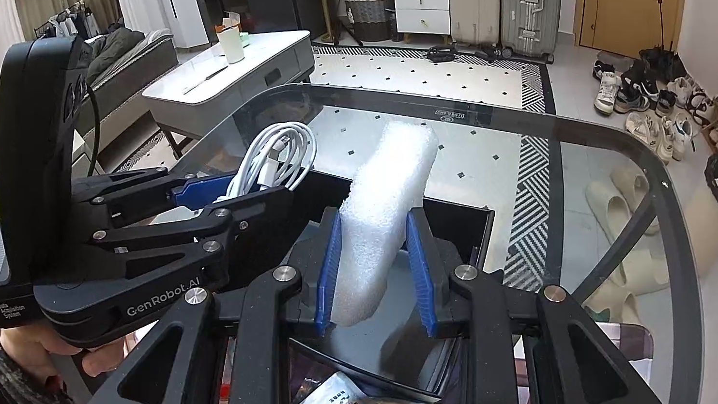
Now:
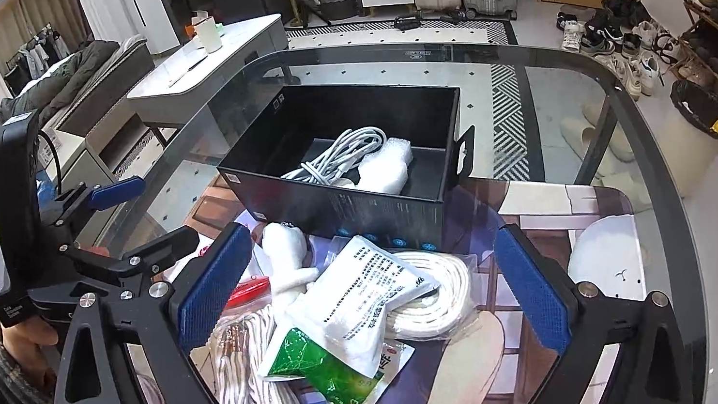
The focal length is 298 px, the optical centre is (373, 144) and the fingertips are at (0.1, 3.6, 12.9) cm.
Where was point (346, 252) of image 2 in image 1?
[324, 392]
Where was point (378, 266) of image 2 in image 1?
out of view
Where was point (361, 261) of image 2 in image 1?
out of view
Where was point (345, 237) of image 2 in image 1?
[327, 369]
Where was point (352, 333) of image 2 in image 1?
out of view
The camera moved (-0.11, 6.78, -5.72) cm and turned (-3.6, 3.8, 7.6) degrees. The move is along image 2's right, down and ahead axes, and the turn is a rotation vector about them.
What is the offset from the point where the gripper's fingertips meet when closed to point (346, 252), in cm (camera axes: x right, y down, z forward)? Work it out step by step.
Same point in image 1: (324, 392)
Lens distortion: too large to triangulate
Estimated depth ≈ 19.4 cm
Right of the camera ≈ -1.8 cm
Down from the camera ≈ 7.4 cm
From the fingertips = (right, down, depth) − fingertips = (-1.8, 7.4, 19.4) − (0.1, 3.6, 12.9) = (-1.9, 3.8, 6.5) cm
If I closed now, would that point be between the fingertips? no
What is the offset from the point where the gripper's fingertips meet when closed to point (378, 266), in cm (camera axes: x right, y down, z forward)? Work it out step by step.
Same point in image 1: out of view, so can't triangulate
Estimated depth ≈ 17.9 cm
Right of the camera ≈ 0.3 cm
Down from the camera ≈ 7.8 cm
From the fingertips = (right, down, depth) − fingertips = (0.3, 7.8, 17.9) − (0.1, 3.6, 12.9) = (0.2, 4.2, 5.0) cm
If I closed now, would that point be between the fingertips? no
